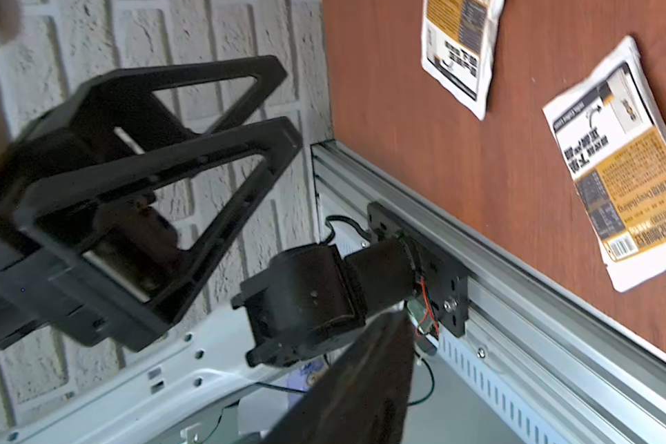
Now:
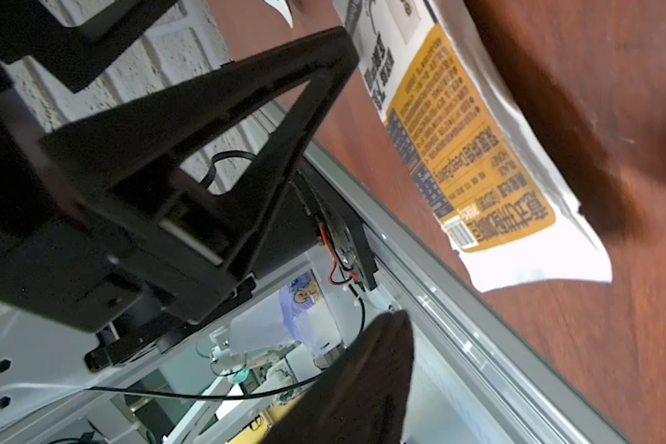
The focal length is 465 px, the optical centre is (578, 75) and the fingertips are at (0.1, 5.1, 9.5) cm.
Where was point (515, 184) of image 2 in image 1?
out of view
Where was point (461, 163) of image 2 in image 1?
[646, 197]
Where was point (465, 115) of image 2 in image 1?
[660, 169]
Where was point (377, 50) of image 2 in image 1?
[588, 136]
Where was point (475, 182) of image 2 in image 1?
[654, 207]
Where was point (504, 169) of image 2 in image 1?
out of view
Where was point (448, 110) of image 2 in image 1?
[648, 167]
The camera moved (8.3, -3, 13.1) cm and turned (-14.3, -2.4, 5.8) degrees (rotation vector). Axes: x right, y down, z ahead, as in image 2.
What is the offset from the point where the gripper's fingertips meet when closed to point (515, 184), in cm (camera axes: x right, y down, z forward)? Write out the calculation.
In image 1: out of view, so can't triangulate
Depth by eye ≈ 11.9 cm
Right of the camera ≈ -1.6 cm
Down from the camera ≈ 2.6 cm
Offset = (right, down, depth) − fingertips = (-1.6, 2.6, 11.9) − (0.1, 5.1, 9.5) = (-1.7, -2.5, 2.4) cm
Between the fingers? no
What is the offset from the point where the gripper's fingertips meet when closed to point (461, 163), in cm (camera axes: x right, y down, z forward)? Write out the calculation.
In image 1: (646, 197)
Lens distortion: small
Corrected for the turn = (646, 197) rotated by (14.3, 2.4, -5.8) degrees = (670, 71)
Disparity in x = 670 − 461 = 209 px
Pixels from centre = 670 − 578 = 92 px
Depth = (focal length × move right − pixels from centre × move ahead) / disparity = (465 × 8.3 − 92 × 13.1) / 209 = (3859.5 − 1205.2) / 209 = 2654.3 / 209 = 12.7 cm
Right of the camera = (x − centre x) × depth / focal length = (461 − 578) × 12.7 / 465 = -3.2 cm
Down from the camera = (y − centre y) × depth / focal length = (163 − 75) × 12.7 / 465 = 2.4 cm
Offset = (right, down, depth) − fingertips = (-3.2, 2.4, 12.7) − (0.1, 5.1, 9.5) = (-3.3, -2.7, 3.2) cm
Between the fingers? no
